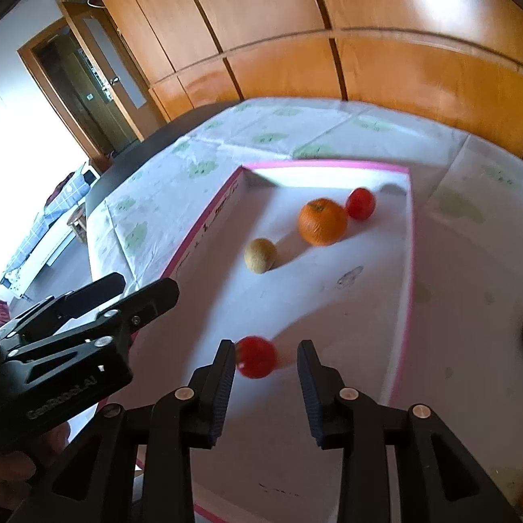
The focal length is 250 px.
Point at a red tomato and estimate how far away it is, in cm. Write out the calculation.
Location: (256, 356)
Endpoints: (256, 335), (258, 379)
Size in the image = sqrt((258 - 256)^2 + (379 - 335)^2) = 44 px
Real size: about 2.7 cm
Depth = focal length * real size / size in the image = 250 * 2.7 / 44 = 15.3 cm
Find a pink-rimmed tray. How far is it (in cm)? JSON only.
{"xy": [409, 258], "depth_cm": 14.4}
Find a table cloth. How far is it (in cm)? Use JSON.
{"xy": [472, 258], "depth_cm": 15.3}
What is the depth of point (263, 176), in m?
0.262
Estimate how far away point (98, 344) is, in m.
0.074
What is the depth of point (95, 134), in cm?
254.0
